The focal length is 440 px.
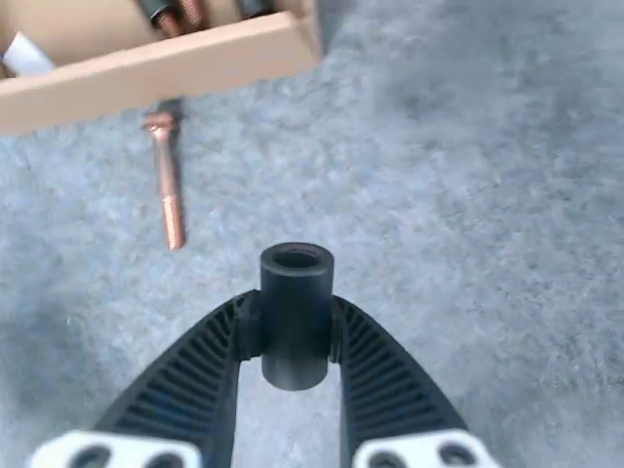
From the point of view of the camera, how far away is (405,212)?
23.5 centimetres

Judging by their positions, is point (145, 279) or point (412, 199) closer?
point (412, 199)

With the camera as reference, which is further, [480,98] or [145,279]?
[145,279]

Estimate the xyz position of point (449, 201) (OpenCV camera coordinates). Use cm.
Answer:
(6.8, -1.7, 23.1)

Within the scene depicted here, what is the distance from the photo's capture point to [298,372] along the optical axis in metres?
0.111

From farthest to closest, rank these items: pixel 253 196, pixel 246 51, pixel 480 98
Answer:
pixel 253 196 → pixel 480 98 → pixel 246 51

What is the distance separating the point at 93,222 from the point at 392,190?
0.177 metres

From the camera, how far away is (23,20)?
24.9 centimetres

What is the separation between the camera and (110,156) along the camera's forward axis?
0.255 meters

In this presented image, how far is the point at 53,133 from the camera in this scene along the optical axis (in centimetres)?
25.9

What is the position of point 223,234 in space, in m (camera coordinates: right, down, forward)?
(-0.056, 0.000, 0.252)

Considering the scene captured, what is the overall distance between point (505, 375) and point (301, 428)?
0.391 ft

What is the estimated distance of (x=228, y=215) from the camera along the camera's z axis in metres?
0.250

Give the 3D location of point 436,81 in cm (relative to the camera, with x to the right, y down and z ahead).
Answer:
(5.8, -7.8, 22.4)

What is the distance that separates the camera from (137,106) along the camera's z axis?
249 mm

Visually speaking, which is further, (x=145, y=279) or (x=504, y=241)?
(x=145, y=279)

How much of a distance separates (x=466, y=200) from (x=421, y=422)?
0.549 ft

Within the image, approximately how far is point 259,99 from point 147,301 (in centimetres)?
13.6

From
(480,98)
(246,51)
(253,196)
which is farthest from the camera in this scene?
(253,196)

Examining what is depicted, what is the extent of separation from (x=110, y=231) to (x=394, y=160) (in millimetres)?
170

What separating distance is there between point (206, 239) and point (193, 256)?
0.044 feet

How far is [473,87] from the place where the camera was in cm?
22.2

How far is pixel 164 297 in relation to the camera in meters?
0.262
